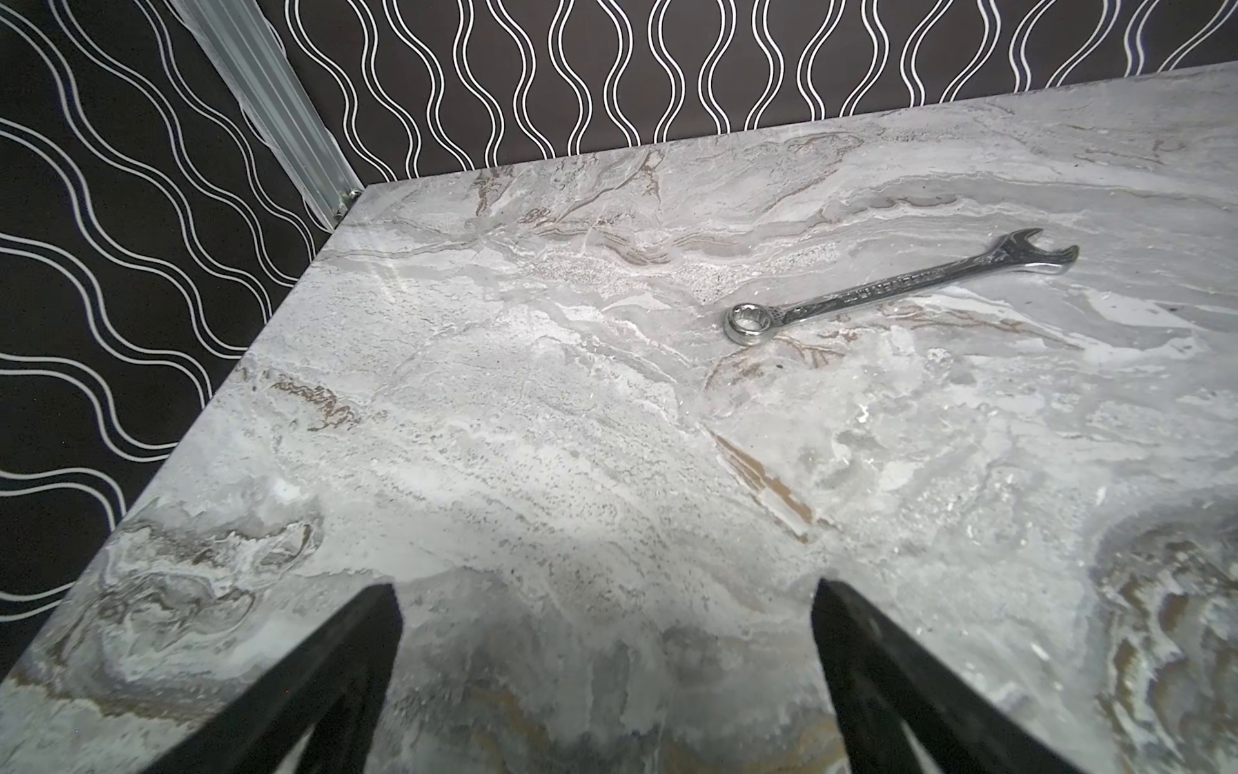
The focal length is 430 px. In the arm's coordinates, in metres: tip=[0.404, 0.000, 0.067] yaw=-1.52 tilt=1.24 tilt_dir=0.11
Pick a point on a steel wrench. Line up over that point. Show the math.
Steel wrench: at (898, 284)
Spot straight below the gripper: (632, 672)
Gap right in the image ≈ 0.144 m
Gap up in the image ≈ 0.149 m
Image right, in the arm's axes = (cos(yaw), sin(yaw)) = (cos(-1.52), sin(-1.52)) = (0.051, -0.999)
Image up, in the arm's axes = (-sin(yaw), cos(yaw)) = (0.999, 0.051)
Move = gap right × image right + gap up × image up = 0.144 × (0.051, -0.999) + 0.149 × (0.999, 0.051) = (0.156, -0.136) m
Goal = tip + move = (0.404, 0.000) + (0.156, -0.136) = (0.560, -0.136) m
Distance to move = √(0.156² + (-0.136)²) = 0.207 m
Lined up already (within 0.02 m)? 0.207 ≥ 0.02, so no
